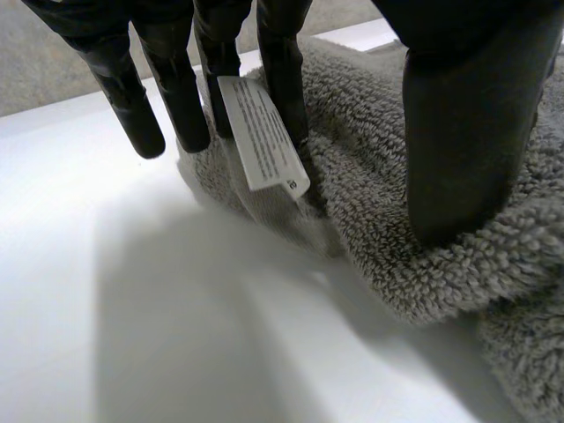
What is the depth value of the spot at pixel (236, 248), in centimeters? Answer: around 22.3cm
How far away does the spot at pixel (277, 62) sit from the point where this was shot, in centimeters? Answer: around 13.4cm
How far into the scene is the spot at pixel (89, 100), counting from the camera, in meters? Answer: around 0.505m
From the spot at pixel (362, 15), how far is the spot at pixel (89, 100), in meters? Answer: around 0.556m
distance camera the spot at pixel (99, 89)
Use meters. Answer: around 0.558m
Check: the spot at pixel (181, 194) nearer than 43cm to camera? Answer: yes
